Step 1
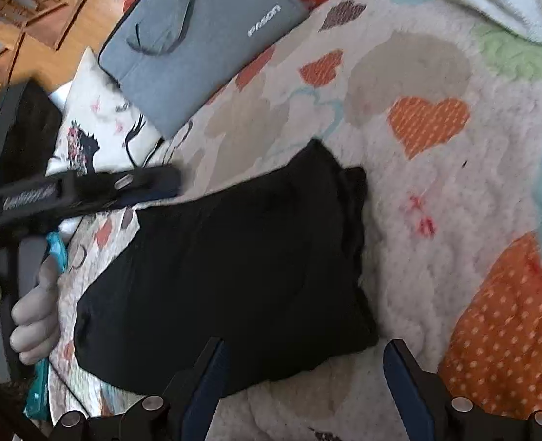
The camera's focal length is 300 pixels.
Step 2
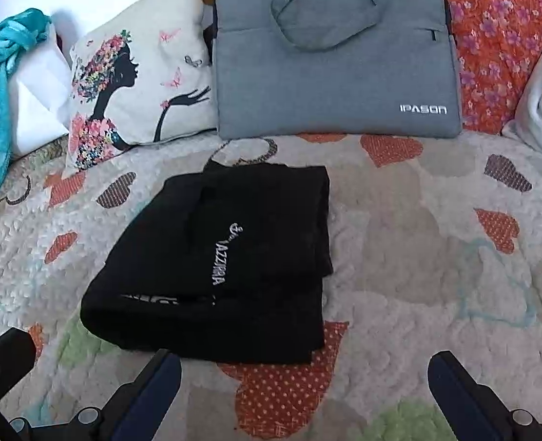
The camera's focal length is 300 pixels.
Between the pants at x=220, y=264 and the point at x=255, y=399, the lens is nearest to the point at x=255, y=399.
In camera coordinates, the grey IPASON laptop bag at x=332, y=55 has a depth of 391 millimeters.
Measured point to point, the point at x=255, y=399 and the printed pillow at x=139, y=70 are 517 millimeters apart.
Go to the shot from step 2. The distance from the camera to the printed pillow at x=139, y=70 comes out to 442 millimeters.
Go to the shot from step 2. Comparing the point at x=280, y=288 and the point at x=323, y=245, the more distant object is the point at x=323, y=245.
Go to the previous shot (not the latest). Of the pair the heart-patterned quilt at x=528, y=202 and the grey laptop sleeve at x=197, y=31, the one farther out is the grey laptop sleeve.
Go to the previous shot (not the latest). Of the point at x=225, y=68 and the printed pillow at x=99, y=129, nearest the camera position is the point at x=225, y=68.
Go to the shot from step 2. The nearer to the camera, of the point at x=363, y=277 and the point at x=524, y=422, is the point at x=524, y=422.
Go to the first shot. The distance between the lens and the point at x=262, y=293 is 169 millimeters.
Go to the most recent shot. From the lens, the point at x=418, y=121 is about 376 millimeters away.
